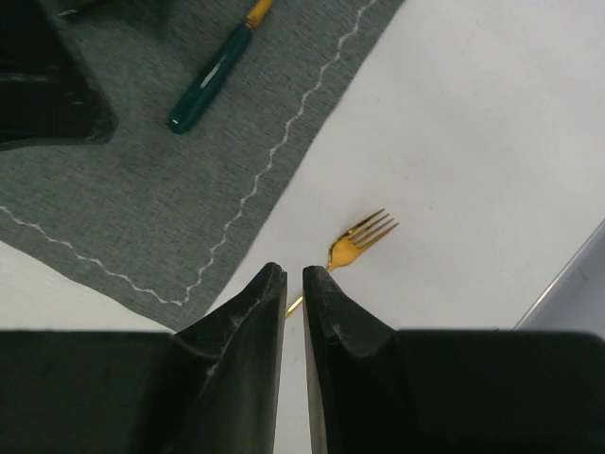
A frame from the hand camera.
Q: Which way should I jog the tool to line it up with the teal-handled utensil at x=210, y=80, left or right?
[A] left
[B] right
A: A
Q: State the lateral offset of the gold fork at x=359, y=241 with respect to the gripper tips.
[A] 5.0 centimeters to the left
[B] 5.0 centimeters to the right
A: B
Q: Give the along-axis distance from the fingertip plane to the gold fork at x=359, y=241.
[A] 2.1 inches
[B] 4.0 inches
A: B
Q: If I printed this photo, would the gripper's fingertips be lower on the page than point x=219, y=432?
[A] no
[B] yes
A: A
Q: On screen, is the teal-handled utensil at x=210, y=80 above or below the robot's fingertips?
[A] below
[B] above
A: B
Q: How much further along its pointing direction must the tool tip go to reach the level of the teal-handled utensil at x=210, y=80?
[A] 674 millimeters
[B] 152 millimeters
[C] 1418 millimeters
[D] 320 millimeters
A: B
